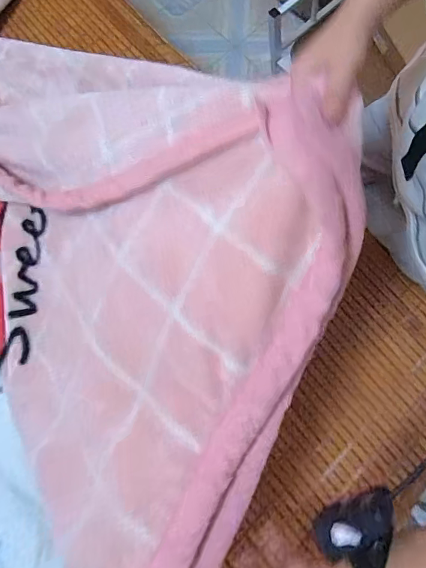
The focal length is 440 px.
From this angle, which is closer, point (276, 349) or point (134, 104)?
point (276, 349)

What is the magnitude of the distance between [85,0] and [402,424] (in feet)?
3.501

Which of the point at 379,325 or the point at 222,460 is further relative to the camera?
the point at 379,325

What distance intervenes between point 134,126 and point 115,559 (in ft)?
1.574

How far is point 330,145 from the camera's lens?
0.347m

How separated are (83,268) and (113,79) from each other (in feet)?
0.918

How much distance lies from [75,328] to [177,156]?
0.282 metres

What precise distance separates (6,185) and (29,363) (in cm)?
26.8

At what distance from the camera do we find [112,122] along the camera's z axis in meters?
0.618

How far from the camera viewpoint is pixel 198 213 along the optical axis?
0.506 meters

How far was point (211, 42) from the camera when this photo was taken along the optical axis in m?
1.407

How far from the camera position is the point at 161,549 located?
581mm

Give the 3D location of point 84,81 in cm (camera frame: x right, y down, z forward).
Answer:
(-20.6, -33.1, 70.3)

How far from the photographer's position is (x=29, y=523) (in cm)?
82.1

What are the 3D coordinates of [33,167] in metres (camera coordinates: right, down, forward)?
(-0.273, -0.194, 0.735)

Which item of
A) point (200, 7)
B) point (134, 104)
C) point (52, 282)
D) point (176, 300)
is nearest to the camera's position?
point (176, 300)

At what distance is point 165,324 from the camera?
0.548m

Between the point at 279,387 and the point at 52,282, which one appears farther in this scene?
the point at 52,282

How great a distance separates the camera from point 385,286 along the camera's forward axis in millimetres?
790

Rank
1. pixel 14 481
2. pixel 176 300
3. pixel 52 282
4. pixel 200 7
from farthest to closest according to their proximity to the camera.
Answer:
1. pixel 200 7
2. pixel 14 481
3. pixel 52 282
4. pixel 176 300

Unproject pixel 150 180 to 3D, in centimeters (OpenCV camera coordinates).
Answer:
(-7.6, -13.5, 56.3)

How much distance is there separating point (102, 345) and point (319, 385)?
37.9 cm

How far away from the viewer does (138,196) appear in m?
0.581
